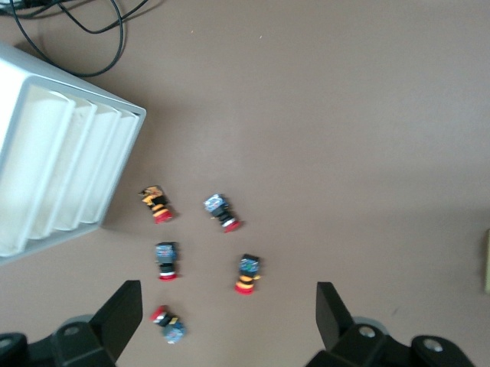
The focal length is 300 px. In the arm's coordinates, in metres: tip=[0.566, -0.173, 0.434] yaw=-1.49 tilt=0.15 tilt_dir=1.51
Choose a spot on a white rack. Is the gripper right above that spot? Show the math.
White rack: pixel (69, 133)
Where the gripper would land: (275, 202)
Error right in the image ≈ -0.295 m
Error up in the image ≈ 0.129 m
Image right, in the arm's axes = (cos(yaw), sin(yaw)) = (cos(-1.49), sin(-1.49)) = (0.081, -0.997)
Image up, in the arm's axes = (-sin(yaw), cos(yaw)) = (0.997, 0.081)
Move = error right × image right + error up × image up = -0.295 × (0.081, -0.997) + 0.129 × (0.997, 0.081) = (0.105, 0.305) m
Target = tip + move = (0.566, -0.173) + (0.105, 0.305) = (0.671, 0.132) m
Length of the move = √(0.105² + 0.305²) = 0.323 m
Lined up (within 0.02 m)? 0.323 ≥ 0.02, so no
